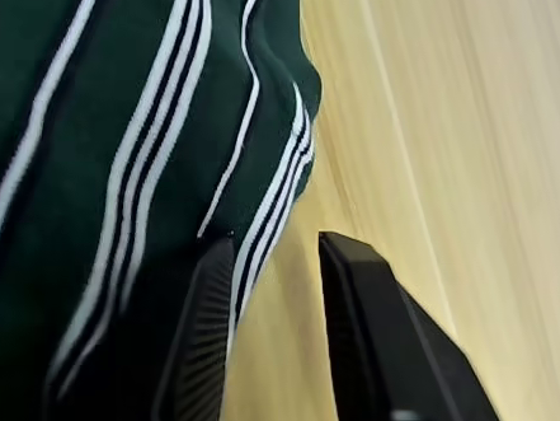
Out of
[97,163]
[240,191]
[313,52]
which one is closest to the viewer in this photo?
[97,163]

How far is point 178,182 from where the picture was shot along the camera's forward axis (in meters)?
0.091

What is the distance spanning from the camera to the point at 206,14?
96 millimetres

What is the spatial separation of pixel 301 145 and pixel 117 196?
5.6 cm

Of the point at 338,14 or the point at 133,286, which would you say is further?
the point at 338,14

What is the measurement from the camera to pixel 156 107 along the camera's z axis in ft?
0.284

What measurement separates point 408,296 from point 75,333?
0.202 feet

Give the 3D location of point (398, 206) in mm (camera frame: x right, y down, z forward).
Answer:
(48, -2, 156)

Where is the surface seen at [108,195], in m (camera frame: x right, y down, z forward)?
(-0.035, -0.003, 0.078)

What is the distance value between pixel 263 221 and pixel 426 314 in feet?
0.168

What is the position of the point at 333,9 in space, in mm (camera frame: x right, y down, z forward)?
(20, -77, 147)

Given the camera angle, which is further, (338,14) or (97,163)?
(338,14)

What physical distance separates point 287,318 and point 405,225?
0.231 ft

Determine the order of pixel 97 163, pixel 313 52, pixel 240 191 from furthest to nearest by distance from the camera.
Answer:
1. pixel 313 52
2. pixel 240 191
3. pixel 97 163

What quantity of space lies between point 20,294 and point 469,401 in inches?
2.93

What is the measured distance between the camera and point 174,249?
90 mm

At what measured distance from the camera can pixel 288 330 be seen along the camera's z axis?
114mm

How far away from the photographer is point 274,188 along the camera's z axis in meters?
0.108

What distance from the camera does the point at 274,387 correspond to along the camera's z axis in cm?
10.7

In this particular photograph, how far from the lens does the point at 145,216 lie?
0.084 meters

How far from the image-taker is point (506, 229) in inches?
8.59

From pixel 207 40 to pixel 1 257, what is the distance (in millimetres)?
66
